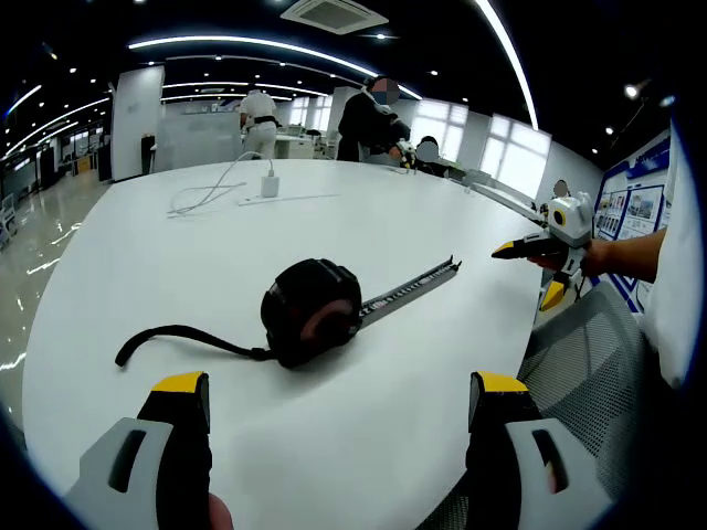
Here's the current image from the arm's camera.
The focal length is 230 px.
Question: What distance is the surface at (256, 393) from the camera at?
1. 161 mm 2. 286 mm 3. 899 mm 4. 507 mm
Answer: 1.

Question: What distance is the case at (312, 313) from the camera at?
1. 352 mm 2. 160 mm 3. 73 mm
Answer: 2.

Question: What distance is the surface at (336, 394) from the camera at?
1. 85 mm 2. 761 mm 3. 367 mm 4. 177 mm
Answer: 4.

